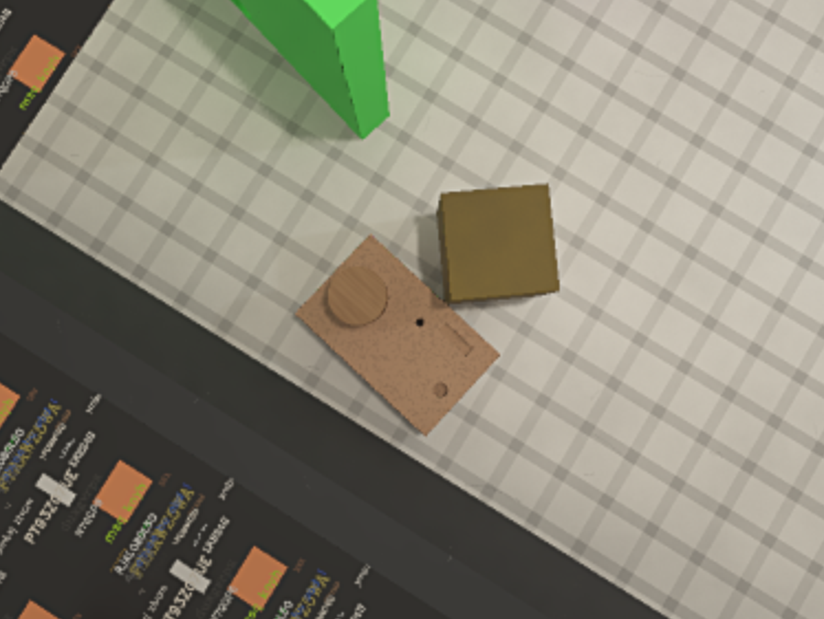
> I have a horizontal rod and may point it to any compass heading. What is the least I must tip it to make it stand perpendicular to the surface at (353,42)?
roughly 0 deg
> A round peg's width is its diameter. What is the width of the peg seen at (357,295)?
roughly 1.3 inches
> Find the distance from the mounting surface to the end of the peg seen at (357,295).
roughly 0.9 inches
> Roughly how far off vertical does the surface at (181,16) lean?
roughly 90 deg
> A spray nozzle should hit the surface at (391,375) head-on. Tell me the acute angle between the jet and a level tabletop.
roughly 90 deg
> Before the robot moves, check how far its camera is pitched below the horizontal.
roughly 88 deg
